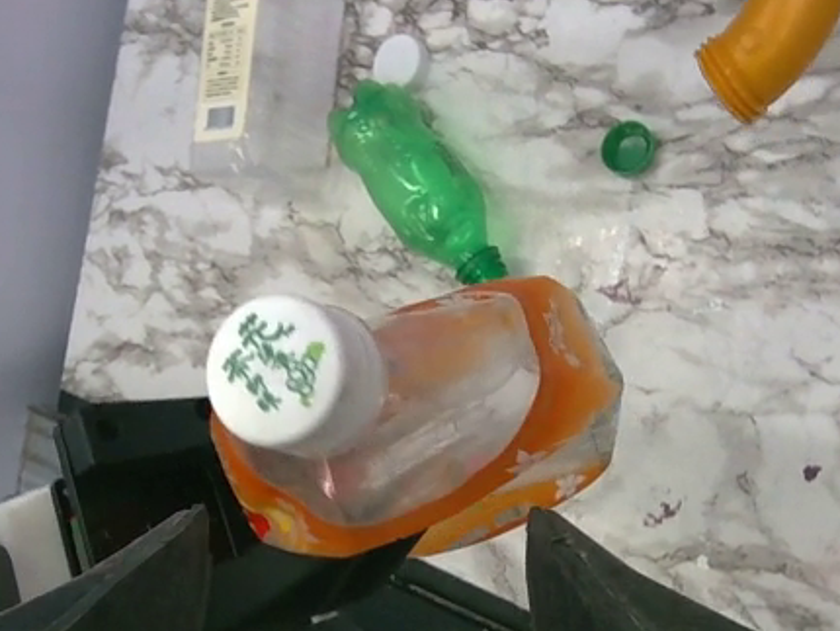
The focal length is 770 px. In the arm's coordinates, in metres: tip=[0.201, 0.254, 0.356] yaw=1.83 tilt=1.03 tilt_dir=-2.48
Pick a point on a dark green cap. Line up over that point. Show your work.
Dark green cap: at (628, 145)
Spot straight below the gripper: (716, 479)
Offset right in the picture ≈ -0.039 m
Offset up in the picture ≈ 0.196 m
Picture right, in the arm's axes = (cos(yaw), sin(yaw)) = (cos(1.83), sin(1.83)) = (-0.256, 0.967)
Picture up, in the arm's axes = (-sin(yaw), cos(yaw)) = (-0.967, -0.256)
Move = offset right · picture right + offset up · picture up = -0.039 · (-0.256, 0.967) + 0.196 · (-0.967, -0.256) = (-0.180, -0.088) m
Goal = tip + move = (0.201, 0.254) + (-0.180, -0.088) = (0.021, 0.166) m
Distance to move = √((-0.180)² + (-0.088)²) = 0.200 m
Lined up already (within 0.02 m)? 0.200 ≥ 0.02, so no
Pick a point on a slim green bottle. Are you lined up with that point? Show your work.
Slim green bottle: at (419, 182)
Spot straight below the gripper: (716, 479)
Offset right in the picture ≈ -0.158 m
Offset up in the picture ≈ 0.186 m
Picture right, in the arm's axes = (cos(yaw), sin(yaw)) = (cos(1.83), sin(1.83)) = (-0.256, 0.967)
Picture up, in the arm's axes = (-sin(yaw), cos(yaw)) = (-0.967, -0.256)
Move = offset right · picture right + offset up · picture up = -0.158 · (-0.256, 0.967) + 0.186 · (-0.967, -0.256) = (-0.139, -0.200) m
Goal = tip + move = (0.201, 0.254) + (-0.139, -0.200) = (0.062, 0.054) m
Distance to move = √((-0.139)² + (-0.200)²) = 0.244 m
Lined up (within 0.02 m)? 0.244 ≥ 0.02, so no
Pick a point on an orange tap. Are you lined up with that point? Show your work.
Orange tap: at (782, 24)
Spot straight below the gripper: (716, 479)
Offset right in the picture ≈ 0.071 m
Offset up in the picture ≈ 0.098 m
Picture right, in the arm's axes = (cos(yaw), sin(yaw)) = (cos(1.83), sin(1.83)) = (-0.256, 0.967)
Picture up, in the arm's axes = (-sin(yaw), cos(yaw)) = (-0.967, -0.256)
Move = offset right · picture right + offset up · picture up = 0.071 · (-0.256, 0.967) + 0.098 · (-0.967, -0.256) = (-0.113, 0.044) m
Goal = tip + move = (0.201, 0.254) + (-0.113, 0.044) = (0.088, 0.298) m
Distance to move = √((-0.113)² + 0.044²) = 0.121 m
Lined up (within 0.02 m)? 0.121 ≥ 0.02, so no
